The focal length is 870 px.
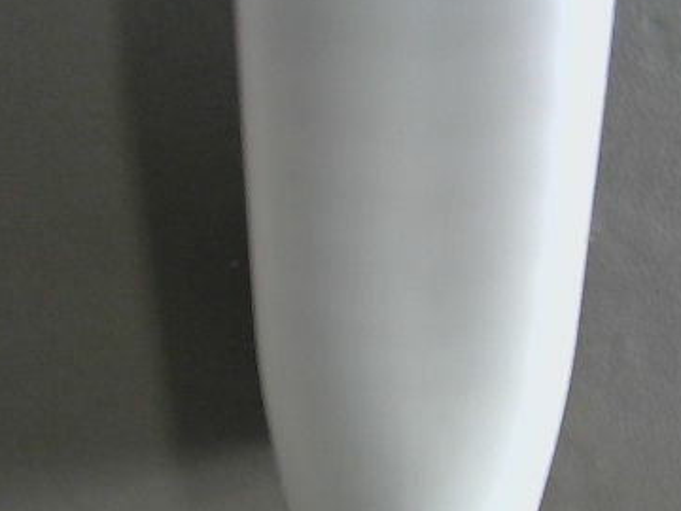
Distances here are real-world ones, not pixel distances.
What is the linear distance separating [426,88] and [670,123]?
3.06 inches

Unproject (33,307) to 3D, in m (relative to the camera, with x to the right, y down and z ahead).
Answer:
(-0.057, 0.010, 0.162)

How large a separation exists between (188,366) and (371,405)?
75 mm

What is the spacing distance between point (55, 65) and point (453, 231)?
3.58 inches

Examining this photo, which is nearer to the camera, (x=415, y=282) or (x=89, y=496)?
(x=415, y=282)

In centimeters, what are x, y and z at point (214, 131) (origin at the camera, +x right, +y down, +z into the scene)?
(-2.3, -2.2, 15.7)

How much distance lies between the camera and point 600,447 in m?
0.167

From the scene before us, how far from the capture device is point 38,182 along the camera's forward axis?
15.9cm

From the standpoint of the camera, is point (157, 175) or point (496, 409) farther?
point (157, 175)

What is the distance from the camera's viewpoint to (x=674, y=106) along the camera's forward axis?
0.157 metres

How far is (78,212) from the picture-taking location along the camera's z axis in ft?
0.523

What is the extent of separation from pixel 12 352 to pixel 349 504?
92 mm

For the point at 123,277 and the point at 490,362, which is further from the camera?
the point at 123,277

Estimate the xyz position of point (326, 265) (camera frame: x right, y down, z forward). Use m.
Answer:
(-0.002, 0.001, 0.100)

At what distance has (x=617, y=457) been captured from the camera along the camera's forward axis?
16.7 cm

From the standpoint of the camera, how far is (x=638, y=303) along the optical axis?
0.533 ft

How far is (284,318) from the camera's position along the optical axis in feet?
0.343

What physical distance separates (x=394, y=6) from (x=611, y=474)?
0.109m

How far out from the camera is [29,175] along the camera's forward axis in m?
0.158

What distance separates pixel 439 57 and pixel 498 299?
0.091 feet

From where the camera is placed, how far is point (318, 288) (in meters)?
0.100
